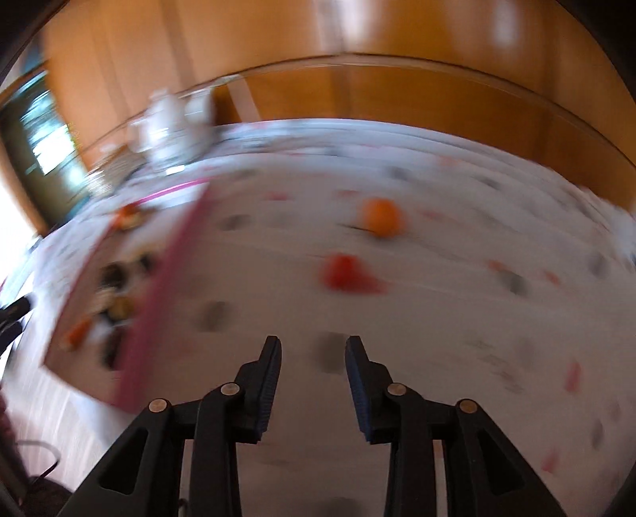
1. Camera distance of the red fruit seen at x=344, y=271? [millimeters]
182 mm
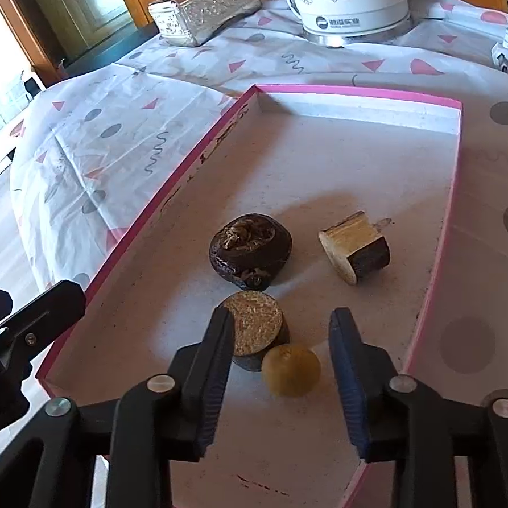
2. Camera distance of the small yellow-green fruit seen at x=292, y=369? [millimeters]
140 mm
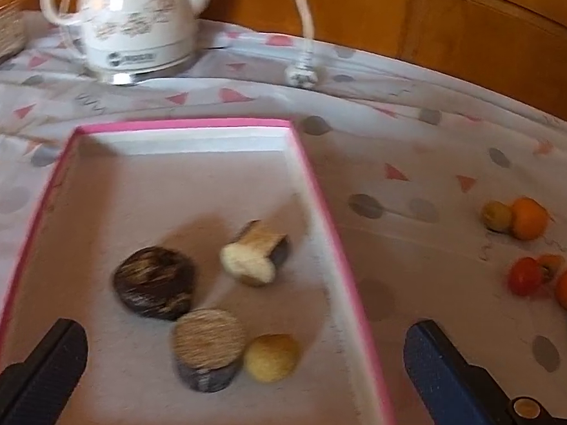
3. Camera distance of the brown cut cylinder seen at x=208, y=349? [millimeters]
174 mm
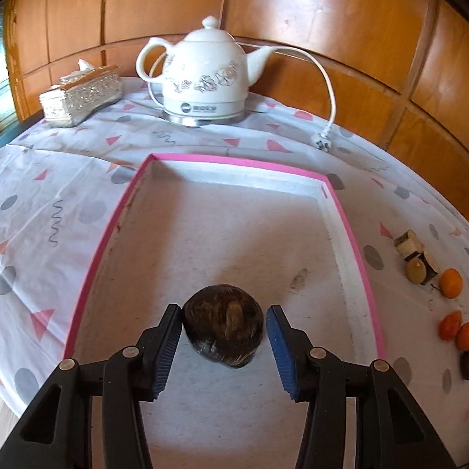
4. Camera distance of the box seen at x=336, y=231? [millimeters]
179 mm
